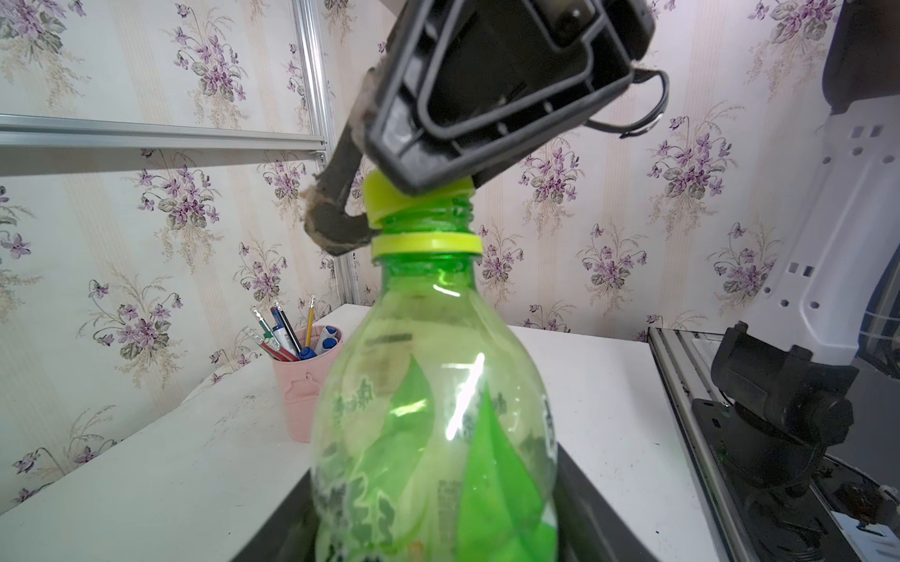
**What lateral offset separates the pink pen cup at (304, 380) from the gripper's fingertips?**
left 6.7 inches

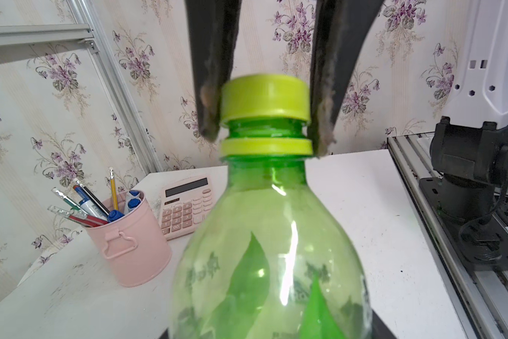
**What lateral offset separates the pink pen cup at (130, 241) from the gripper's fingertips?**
left 8.6 inches

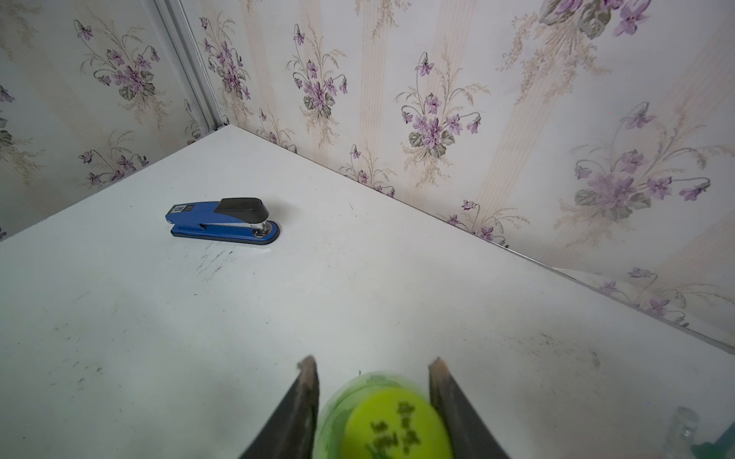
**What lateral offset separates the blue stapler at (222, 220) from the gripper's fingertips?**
left 8.3 inches

